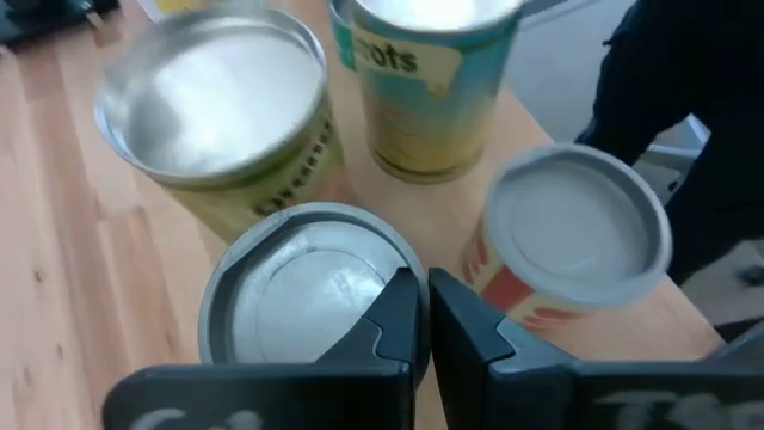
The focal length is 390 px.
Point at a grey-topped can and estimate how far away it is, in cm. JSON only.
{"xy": [303, 272], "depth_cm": 11.7}
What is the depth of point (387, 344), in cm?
6.4
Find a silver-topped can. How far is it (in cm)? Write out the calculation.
Pixel: (213, 114)
Endpoints: (123, 157), (325, 84)
Size in the image = sqrt((325 - 123)^2 + (157 - 84)^2) = 215 px
Real size ≈ 5.9 cm
Distance from the camera = focal length * real size / size in the image = 390 * 5.9 / 215 = 10.7 cm
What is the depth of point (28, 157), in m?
0.403
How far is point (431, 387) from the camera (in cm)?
16.8
